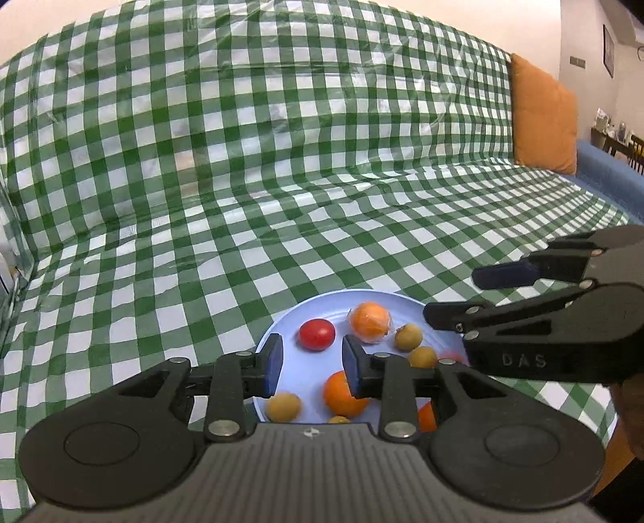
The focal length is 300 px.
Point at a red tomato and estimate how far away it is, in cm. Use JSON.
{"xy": [317, 334], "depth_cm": 26.9}
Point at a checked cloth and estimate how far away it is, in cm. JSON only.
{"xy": [242, 181], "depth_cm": 53.2}
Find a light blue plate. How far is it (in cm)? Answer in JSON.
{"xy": [294, 322], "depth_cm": 28.7}
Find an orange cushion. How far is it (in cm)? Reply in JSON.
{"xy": [543, 117], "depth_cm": 72.4}
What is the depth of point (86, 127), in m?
0.344
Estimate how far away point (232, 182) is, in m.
0.522
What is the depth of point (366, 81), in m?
0.544
